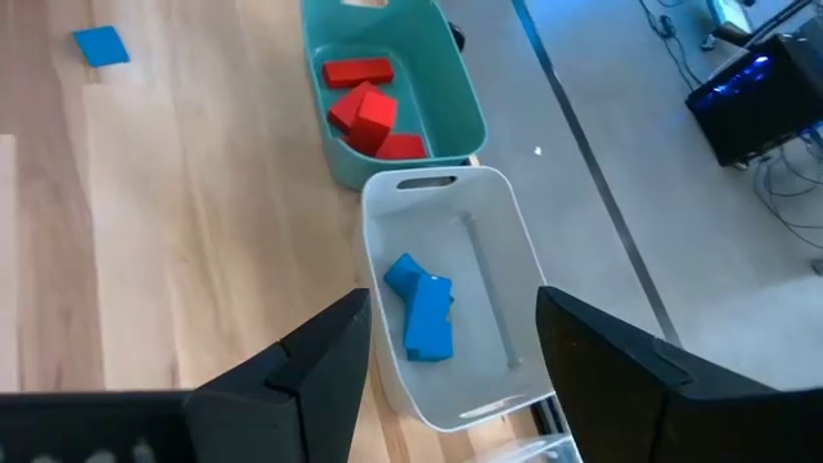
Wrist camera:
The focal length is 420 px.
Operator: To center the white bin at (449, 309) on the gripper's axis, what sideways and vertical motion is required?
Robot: 1.4 cm right / 13.2 cm down
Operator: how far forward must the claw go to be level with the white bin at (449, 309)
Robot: 21.8 cm
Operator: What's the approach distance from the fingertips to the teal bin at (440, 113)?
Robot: 36.6 cm
